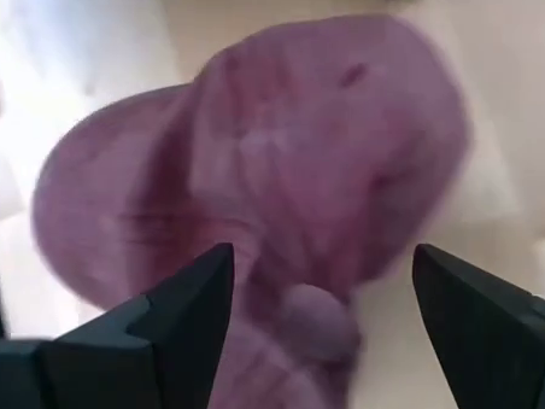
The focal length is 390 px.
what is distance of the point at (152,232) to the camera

Roughly 17.4 cm

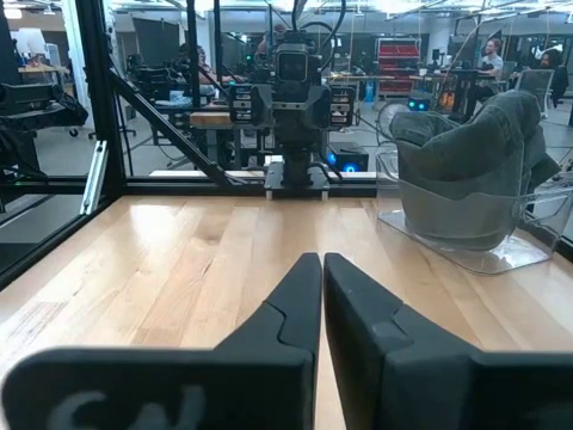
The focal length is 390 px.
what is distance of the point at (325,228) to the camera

Roughly 64.9 cm

